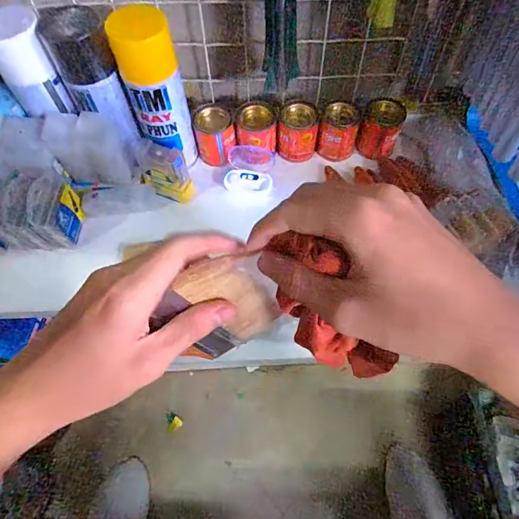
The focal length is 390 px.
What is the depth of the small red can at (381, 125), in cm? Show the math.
Endpoints: (391, 98), (369, 159)
Physical span: about 9.1 cm
Apparent span = sqrt((391 - 369)^2 + (159 - 98)^2) = 65 px
Depth = focal length * physical span / apparent span = 390 * 9.1 / 65 = 54.6 cm
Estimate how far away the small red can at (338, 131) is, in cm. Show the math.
Endpoints: (343, 101), (332, 161)
Physical span: about 8.8 cm
Apparent span = sqrt((343 - 332)^2 + (161 - 101)^2) = 61 px
Depth = focal length * physical span / apparent span = 390 * 8.8 / 61 = 56.3 cm
